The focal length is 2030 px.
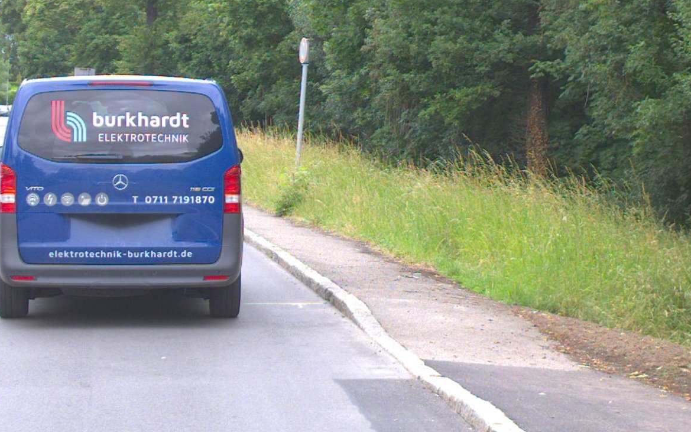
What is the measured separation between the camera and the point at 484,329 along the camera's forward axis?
15.3m

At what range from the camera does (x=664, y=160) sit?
4255 cm

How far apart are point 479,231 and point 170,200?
357 inches

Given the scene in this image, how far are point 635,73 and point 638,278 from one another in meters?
19.1

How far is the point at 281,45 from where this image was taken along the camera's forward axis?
229 ft

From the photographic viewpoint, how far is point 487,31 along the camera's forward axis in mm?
46736

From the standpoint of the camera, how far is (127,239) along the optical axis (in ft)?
46.9

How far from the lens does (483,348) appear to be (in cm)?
1442

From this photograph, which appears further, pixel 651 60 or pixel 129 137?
pixel 651 60

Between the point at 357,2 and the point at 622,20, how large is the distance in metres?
19.7

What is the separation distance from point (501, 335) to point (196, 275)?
7.69 ft

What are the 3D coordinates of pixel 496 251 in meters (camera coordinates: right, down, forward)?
(1.61, 0.38, 21.79)

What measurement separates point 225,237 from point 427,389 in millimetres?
3025

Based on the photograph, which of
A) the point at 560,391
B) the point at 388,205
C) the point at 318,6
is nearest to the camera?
the point at 560,391

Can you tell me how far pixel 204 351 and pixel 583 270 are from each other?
19.2 ft

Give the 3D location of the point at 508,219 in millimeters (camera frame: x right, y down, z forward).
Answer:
(1787, 36, 22424)

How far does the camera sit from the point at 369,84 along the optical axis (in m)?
58.1

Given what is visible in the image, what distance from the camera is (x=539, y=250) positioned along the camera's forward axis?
20183 mm

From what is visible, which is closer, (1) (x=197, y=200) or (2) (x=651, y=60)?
(1) (x=197, y=200)

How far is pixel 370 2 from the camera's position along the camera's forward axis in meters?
56.5

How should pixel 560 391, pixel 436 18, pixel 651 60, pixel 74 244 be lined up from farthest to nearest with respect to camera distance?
1. pixel 436 18
2. pixel 651 60
3. pixel 74 244
4. pixel 560 391

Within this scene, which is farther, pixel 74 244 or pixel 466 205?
pixel 466 205

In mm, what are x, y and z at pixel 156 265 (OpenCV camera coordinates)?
(-1334, 350, 14328)
